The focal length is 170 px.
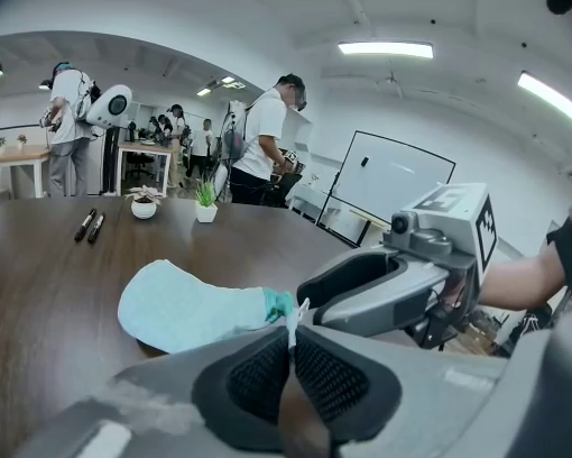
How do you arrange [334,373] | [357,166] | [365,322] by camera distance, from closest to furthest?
[334,373], [365,322], [357,166]

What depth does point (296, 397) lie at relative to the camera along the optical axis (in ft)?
0.436

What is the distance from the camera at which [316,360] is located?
7.3 cm

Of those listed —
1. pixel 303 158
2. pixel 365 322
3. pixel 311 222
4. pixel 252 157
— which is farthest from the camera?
pixel 303 158

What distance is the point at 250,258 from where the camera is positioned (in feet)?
1.190

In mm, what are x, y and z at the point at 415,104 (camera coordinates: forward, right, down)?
(1941, 1998, -1976)

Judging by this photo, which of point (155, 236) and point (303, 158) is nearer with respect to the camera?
point (155, 236)

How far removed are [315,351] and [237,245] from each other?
0.348 metres

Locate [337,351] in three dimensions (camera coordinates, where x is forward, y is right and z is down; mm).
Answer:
(64, 23, 56)

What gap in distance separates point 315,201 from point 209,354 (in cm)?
292.7

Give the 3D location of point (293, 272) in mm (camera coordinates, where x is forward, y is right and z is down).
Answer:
(370, 16, 97)

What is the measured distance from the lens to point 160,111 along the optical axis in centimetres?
340.9

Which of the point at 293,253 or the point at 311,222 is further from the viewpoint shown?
the point at 311,222

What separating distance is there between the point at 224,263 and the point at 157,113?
5.445 m

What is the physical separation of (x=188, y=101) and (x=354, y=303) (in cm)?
573.7

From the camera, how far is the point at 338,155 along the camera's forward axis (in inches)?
111.89

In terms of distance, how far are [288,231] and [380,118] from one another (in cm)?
297.1

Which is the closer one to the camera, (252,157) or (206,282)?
(206,282)

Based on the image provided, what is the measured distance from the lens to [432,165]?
1314 mm

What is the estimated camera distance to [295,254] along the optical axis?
0.454 meters

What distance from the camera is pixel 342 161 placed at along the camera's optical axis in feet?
9.157

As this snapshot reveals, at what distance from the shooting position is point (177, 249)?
0.303 metres

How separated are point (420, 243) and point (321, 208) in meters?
2.753
